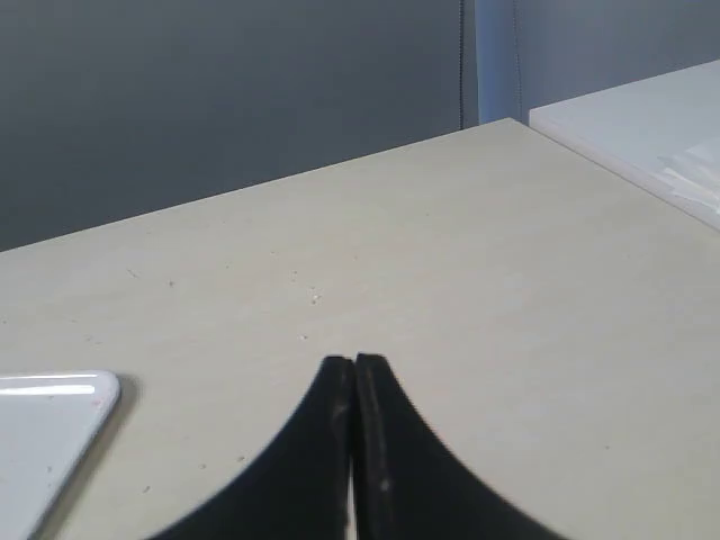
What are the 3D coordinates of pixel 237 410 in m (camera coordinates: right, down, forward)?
(-0.081, 0.109, 0.372)

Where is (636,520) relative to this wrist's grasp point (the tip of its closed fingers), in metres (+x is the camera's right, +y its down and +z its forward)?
(0.134, 0.100, 0.149)

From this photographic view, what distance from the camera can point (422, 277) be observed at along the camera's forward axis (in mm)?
460

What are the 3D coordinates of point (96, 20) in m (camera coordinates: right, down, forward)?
(-0.374, -0.322, 0.798)

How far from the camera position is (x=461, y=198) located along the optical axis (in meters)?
0.561

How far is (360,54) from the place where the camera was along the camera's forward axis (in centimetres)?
93.5

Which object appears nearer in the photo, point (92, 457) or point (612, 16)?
point (92, 457)

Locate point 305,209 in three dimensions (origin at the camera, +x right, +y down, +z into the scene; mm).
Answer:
(-57, -40, 597)

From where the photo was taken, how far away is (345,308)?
0.444 meters

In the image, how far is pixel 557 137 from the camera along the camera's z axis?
2.131 feet

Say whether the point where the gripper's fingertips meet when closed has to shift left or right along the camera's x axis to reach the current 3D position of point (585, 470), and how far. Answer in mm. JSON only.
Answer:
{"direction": "right", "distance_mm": 120}

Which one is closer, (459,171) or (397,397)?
(397,397)

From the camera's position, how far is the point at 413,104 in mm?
1006

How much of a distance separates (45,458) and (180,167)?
0.634m

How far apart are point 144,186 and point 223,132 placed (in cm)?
15.9

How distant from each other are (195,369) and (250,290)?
0.310 ft

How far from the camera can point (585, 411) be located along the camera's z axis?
0.325m

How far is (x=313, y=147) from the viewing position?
98.5 cm

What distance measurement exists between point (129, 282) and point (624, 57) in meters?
0.920

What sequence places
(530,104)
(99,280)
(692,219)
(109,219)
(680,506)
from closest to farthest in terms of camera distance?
(680,506)
(692,219)
(99,280)
(109,219)
(530,104)

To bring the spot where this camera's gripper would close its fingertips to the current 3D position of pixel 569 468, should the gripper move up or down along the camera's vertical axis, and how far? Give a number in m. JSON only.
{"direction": "down", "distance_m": 0.086}

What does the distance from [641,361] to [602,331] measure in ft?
0.108

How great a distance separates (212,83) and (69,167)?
26.0cm

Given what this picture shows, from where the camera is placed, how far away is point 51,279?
0.571m

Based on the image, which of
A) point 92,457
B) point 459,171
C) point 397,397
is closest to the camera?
point 397,397

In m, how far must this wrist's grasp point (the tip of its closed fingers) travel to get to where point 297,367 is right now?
0.285

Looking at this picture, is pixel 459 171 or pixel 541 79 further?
pixel 541 79
